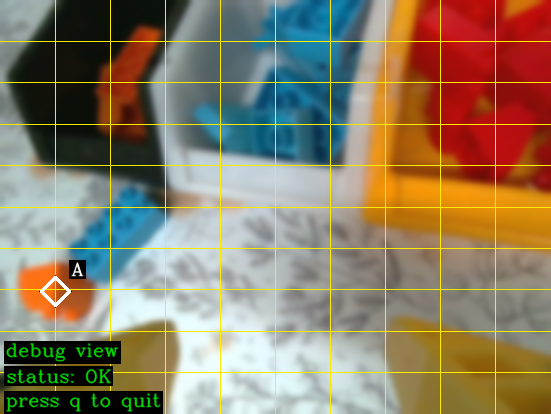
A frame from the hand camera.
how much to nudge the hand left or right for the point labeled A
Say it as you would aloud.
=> Left fourteen centimetres
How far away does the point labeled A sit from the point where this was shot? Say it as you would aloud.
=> Twenty centimetres
